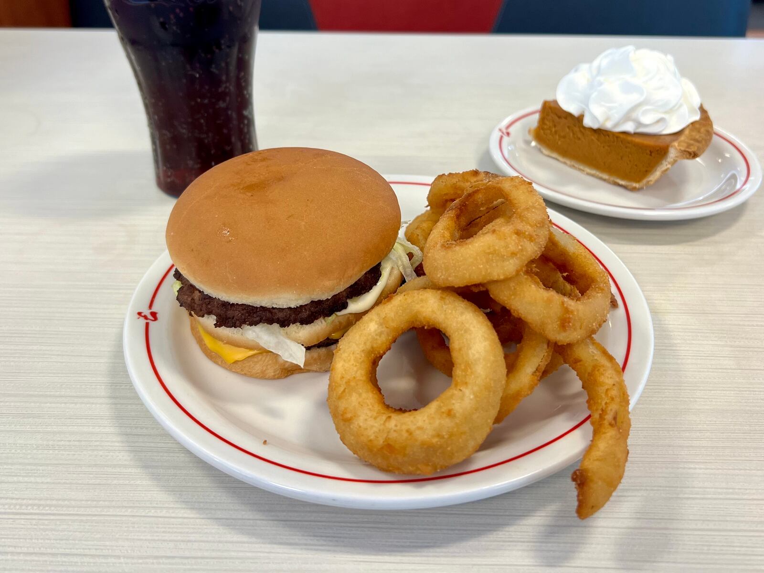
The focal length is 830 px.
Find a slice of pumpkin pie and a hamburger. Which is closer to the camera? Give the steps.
Slice of pumpkin pie: at (624, 118), depth ≈ 53.4 cm
Hamburger: at (285, 258), depth ≈ 36.5 cm
Comparison: 36.5 < 53.4
Closer to the camera: hamburger
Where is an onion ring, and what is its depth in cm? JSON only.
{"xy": [431, 421], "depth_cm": 31.6}
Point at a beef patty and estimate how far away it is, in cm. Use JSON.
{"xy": [270, 313], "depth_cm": 37.6}
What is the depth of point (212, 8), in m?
0.44
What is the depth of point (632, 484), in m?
0.34
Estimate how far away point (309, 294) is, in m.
0.37
